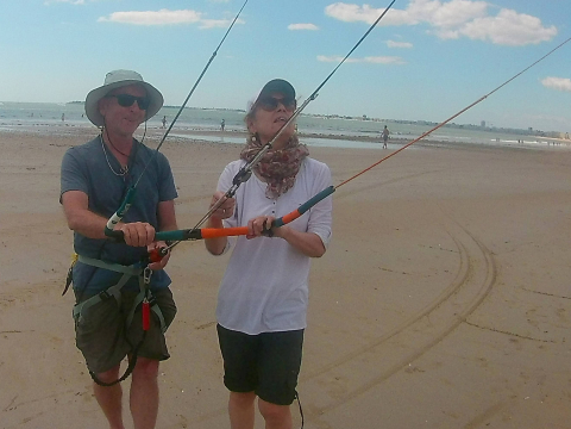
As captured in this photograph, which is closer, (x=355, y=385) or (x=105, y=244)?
(x=105, y=244)

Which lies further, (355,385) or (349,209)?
(349,209)

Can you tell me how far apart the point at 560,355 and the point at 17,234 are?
22.8ft

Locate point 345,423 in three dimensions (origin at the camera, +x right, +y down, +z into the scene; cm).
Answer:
(39, 137, 363)

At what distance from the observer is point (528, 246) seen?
29.5ft

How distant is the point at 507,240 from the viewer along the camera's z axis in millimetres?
9394

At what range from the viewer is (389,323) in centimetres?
536

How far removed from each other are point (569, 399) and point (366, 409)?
149cm

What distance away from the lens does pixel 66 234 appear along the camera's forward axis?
7957mm

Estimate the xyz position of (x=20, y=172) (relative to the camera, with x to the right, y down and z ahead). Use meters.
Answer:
(-6.70, -1.07, 13.70)

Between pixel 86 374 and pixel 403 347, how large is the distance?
8.60ft

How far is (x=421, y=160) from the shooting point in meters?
25.8

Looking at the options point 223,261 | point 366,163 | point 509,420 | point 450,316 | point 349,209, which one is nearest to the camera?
point 509,420

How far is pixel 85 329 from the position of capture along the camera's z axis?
2800mm

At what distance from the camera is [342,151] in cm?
2935

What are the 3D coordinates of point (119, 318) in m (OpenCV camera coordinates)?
(-0.87, 0.55, 2.87)

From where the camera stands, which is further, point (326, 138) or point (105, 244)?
point (326, 138)

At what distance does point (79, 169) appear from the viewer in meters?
2.64

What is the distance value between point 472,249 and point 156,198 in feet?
22.1

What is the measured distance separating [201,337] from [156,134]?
1180 inches

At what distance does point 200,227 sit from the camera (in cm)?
283

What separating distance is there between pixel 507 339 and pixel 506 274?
7.67ft

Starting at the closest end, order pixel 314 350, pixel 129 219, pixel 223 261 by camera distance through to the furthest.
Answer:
pixel 129 219 → pixel 314 350 → pixel 223 261
